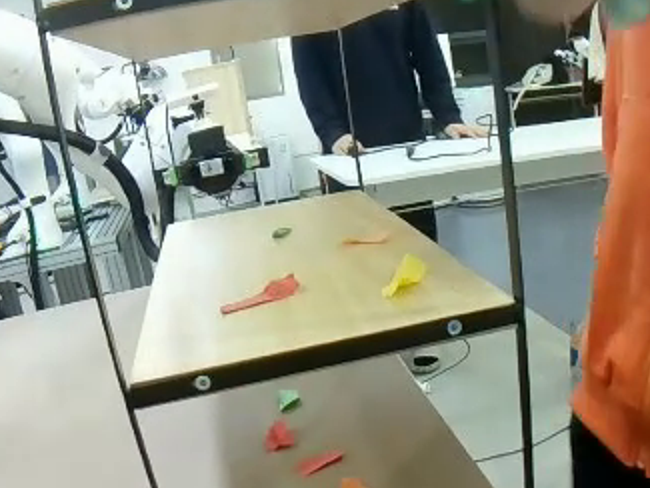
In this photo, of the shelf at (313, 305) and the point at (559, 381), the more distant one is the point at (559, 381).
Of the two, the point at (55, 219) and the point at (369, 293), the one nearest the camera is the point at (369, 293).
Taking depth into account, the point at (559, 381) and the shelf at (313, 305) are 2135 mm apart.
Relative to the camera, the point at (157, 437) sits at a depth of 626 mm.
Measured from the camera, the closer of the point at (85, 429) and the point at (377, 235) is the point at (377, 235).
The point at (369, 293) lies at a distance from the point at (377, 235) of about 134 mm.
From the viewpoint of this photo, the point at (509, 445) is 1977 mm away.
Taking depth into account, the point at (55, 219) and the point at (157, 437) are 1990 mm apart.
